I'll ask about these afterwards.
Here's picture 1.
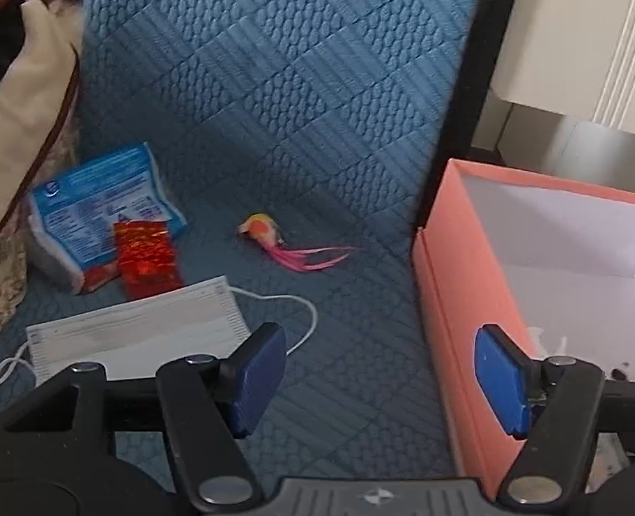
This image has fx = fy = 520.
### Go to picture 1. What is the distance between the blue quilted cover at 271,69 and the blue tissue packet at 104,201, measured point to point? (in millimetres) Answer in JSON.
{"estimate_mm": 200}

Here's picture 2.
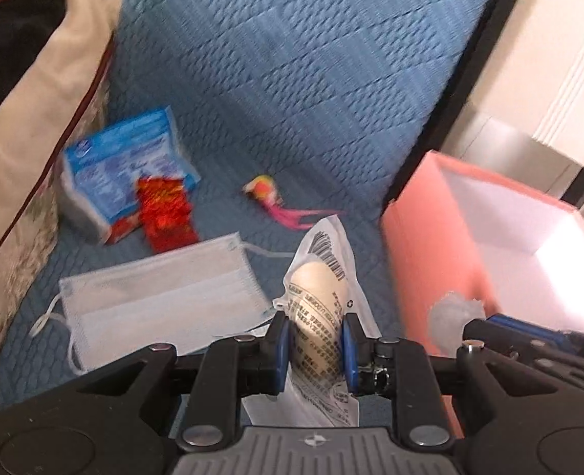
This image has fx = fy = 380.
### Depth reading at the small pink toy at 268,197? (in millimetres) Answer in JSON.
{"estimate_mm": 431}

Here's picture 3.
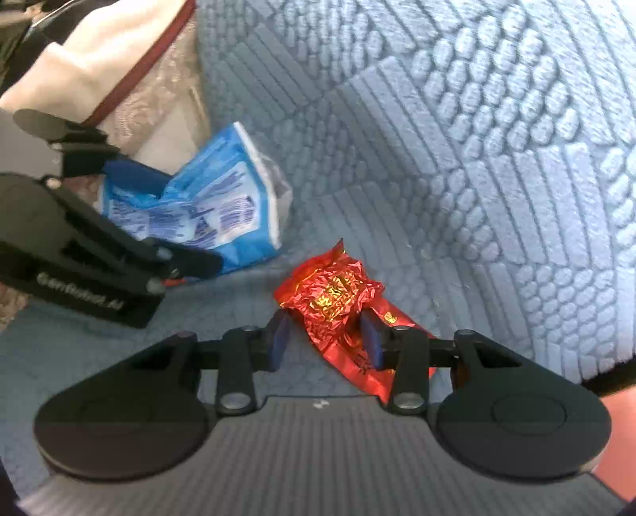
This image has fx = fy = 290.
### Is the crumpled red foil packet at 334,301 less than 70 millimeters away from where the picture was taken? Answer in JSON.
{"estimate": false}

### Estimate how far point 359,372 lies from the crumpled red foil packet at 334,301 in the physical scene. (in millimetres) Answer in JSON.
{"estimate_mm": 37}

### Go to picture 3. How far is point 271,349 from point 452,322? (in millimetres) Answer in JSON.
{"estimate_mm": 126}

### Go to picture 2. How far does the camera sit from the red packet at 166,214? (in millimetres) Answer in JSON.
{"estimate_mm": 372}

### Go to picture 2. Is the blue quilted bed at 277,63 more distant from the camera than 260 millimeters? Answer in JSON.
{"estimate": true}

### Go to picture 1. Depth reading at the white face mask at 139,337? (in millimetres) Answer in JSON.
{"estimate_mm": 403}

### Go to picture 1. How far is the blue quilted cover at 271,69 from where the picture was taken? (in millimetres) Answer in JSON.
{"estimate_mm": 454}

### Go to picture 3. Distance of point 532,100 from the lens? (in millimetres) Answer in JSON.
{"estimate_mm": 102}

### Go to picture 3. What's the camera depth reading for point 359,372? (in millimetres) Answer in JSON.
{"estimate_mm": 133}

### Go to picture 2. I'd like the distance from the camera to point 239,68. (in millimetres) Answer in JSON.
{"estimate_mm": 369}

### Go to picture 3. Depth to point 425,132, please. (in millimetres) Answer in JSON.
{"estimate_mm": 158}

